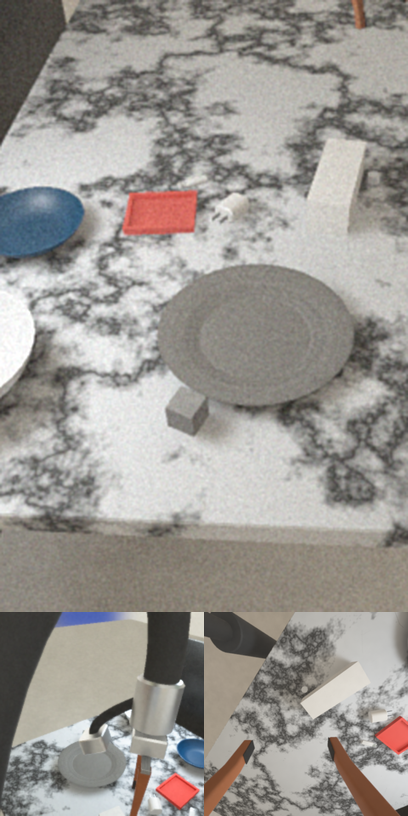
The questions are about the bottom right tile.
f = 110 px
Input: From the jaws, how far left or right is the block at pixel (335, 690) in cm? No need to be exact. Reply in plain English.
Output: Estimate: 9 cm to the right.
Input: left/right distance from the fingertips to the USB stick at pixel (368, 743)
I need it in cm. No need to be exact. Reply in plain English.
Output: Looks like 22 cm to the right.
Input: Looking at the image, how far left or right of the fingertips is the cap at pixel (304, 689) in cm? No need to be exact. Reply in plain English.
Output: Looks like 2 cm to the right.
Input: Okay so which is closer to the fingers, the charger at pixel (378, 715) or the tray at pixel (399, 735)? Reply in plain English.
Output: It's the charger that's closer.
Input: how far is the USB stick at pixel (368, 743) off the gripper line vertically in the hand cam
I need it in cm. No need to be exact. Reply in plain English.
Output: Estimate: 16 cm down.
